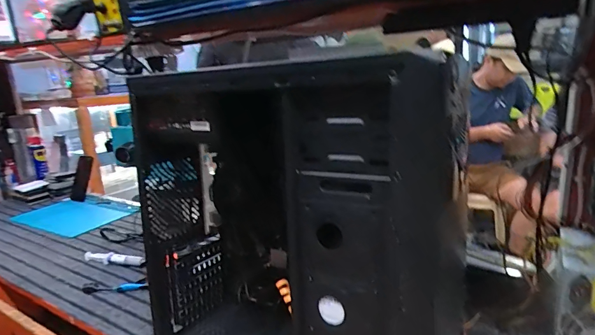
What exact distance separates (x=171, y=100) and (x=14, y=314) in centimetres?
58.8

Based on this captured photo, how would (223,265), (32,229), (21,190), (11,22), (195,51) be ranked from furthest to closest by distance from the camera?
(11,22)
(21,190)
(32,229)
(195,51)
(223,265)

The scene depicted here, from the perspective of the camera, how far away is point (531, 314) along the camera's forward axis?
23.48 inches

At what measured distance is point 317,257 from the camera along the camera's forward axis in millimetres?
431

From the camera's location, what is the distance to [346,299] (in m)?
0.417

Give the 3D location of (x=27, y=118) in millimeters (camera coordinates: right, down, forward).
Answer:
(-1188, -214, 1728)

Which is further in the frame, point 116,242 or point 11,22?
point 11,22

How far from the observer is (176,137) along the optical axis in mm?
542

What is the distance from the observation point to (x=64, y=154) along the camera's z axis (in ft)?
5.129

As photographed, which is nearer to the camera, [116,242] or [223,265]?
[223,265]

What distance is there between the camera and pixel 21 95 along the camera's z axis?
1895 mm

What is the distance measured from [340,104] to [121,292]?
0.659 meters

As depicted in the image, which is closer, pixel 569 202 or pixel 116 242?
pixel 569 202

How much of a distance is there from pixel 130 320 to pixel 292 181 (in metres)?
0.485

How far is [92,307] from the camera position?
0.761 meters

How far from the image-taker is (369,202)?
38.8cm

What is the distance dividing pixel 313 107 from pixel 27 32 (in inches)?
83.53

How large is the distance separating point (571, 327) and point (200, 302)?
21.73 inches

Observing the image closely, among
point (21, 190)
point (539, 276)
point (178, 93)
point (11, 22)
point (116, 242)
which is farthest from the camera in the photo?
point (11, 22)

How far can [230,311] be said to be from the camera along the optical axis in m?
0.698

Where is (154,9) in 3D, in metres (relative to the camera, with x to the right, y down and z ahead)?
(-0.283, -0.312, 0.779)

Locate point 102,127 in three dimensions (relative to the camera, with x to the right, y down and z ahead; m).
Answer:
(-1.040, -0.216, 2.101)

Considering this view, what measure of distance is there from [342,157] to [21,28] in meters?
2.164
